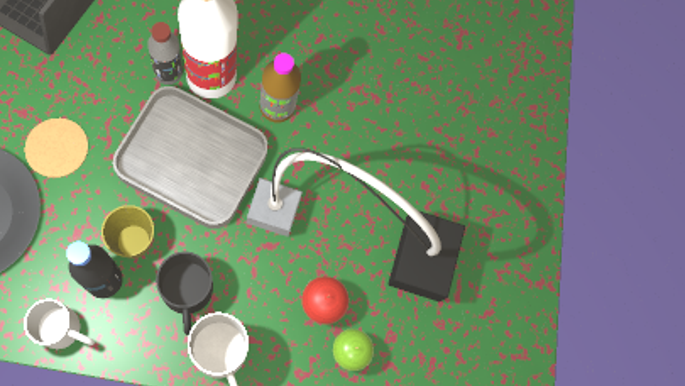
the spot at pixel [7, 263] to the bottle at [208, 39] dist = 0.48 m
distance camera to the bottle at [208, 39] = 1.15 m
the spot at pixel [97, 271] depth estimate = 1.11 m
